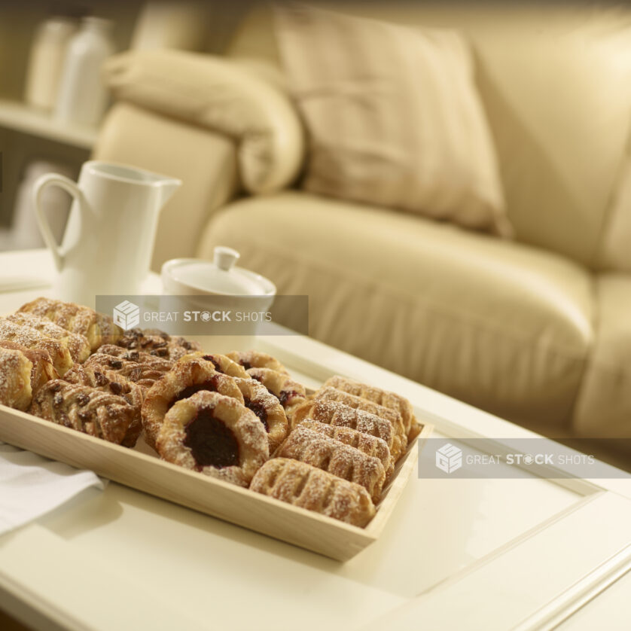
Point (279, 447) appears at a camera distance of 857 mm.
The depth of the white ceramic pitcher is 1105 mm.
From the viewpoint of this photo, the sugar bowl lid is 1067 mm away.
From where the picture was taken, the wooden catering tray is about 818 mm away.
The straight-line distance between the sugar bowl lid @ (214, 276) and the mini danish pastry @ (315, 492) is 318 mm.
